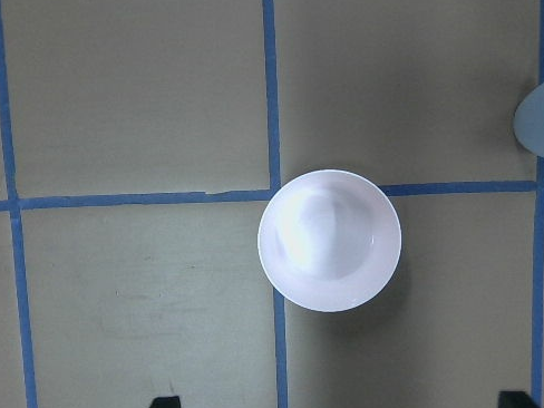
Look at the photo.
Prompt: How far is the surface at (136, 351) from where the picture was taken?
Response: 49.9 centimetres

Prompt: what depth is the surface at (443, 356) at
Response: 48.0 centimetres

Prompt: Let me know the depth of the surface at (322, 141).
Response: 45.7 centimetres

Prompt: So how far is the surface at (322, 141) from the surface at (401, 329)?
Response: 19.0 centimetres

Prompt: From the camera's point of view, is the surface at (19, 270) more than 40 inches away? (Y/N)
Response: N

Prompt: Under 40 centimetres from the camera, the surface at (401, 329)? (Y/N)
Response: N

